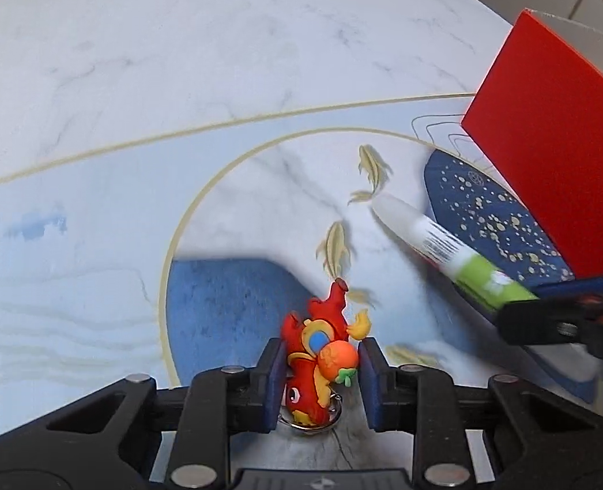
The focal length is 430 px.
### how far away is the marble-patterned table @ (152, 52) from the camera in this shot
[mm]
288 millimeters

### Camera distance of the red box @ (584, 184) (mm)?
222 millimeters

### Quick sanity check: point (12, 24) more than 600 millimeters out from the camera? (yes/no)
no

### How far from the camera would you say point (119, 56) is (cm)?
27.9 centimeters

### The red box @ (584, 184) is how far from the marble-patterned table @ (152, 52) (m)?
0.312 meters

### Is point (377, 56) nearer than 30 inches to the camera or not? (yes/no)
yes

